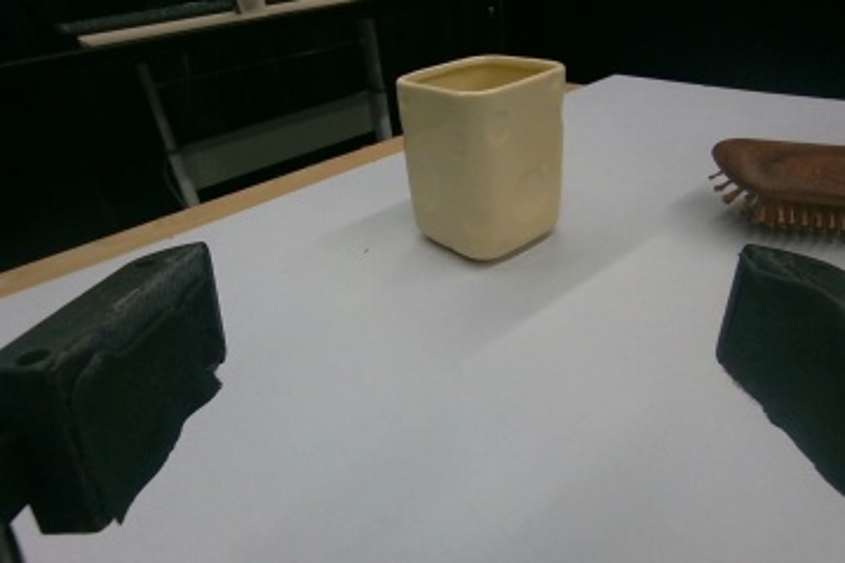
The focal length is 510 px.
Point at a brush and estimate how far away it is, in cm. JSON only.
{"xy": [827, 177], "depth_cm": 31.0}
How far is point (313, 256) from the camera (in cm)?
36.4
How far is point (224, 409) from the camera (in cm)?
24.7
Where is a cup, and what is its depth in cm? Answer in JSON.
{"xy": [482, 151], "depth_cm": 28.2}
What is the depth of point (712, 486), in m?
0.190
